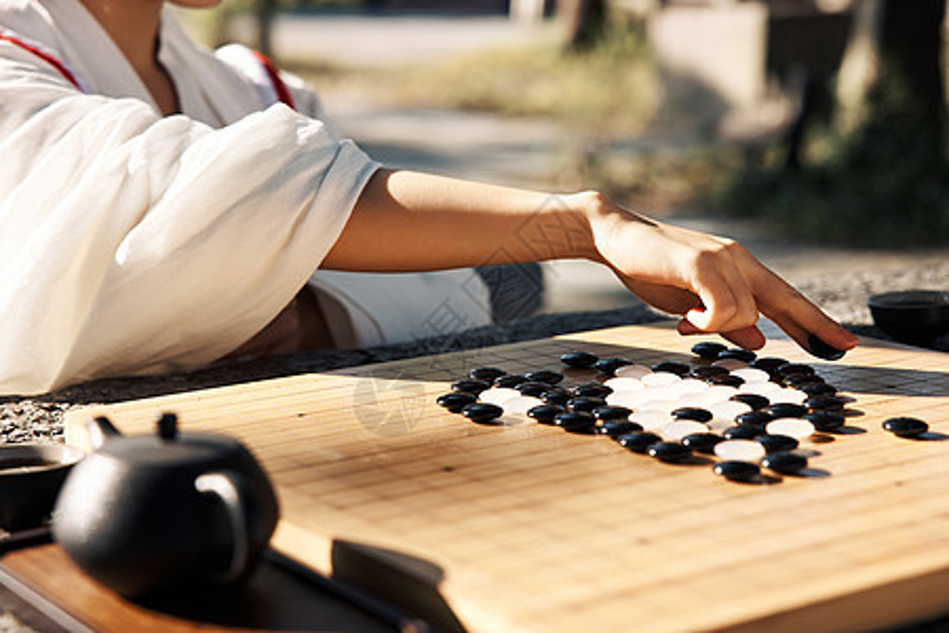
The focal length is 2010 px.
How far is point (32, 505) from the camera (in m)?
1.01
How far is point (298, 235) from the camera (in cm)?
124.8
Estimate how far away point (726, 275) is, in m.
1.16
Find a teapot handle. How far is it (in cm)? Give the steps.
Pixel: (237, 518)
Opposite edges: (222, 471), (241, 574)
Size in the image = √((241 - 222)² + (574 - 471)²) = 105 px
True size ≈ 4.4 cm
Depth = focal length · true size / size in the image = 2010 · 4.4 / 105 = 84.2 cm
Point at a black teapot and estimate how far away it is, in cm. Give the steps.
Pixel: (165, 509)
Opposite edges: (53, 511), (277, 509)
Size in the image = √((277 - 53)² + (511 - 509)²) = 224 px
True size ≈ 9.5 cm
Depth = focal length · true size / size in the image = 2010 · 9.5 / 224 = 85.2 cm
